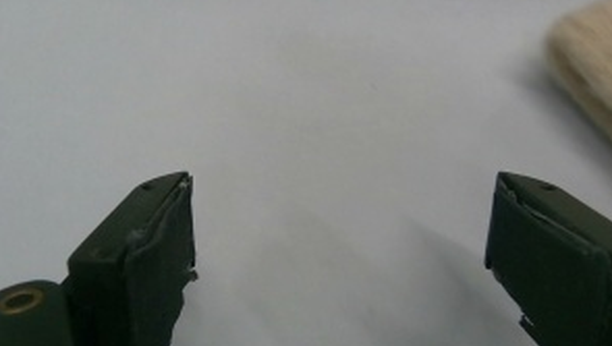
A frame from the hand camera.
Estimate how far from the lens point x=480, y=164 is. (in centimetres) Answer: Approximately 13.7 centimetres.
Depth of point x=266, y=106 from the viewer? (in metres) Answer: Approximately 0.151 metres.
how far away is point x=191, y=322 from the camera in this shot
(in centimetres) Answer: Approximately 11.7 centimetres.
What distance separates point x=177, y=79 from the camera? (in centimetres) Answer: Approximately 15.9 centimetres.
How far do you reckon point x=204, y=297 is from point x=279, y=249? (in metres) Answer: Approximately 0.024 metres.
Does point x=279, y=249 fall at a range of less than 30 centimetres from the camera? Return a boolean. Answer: True
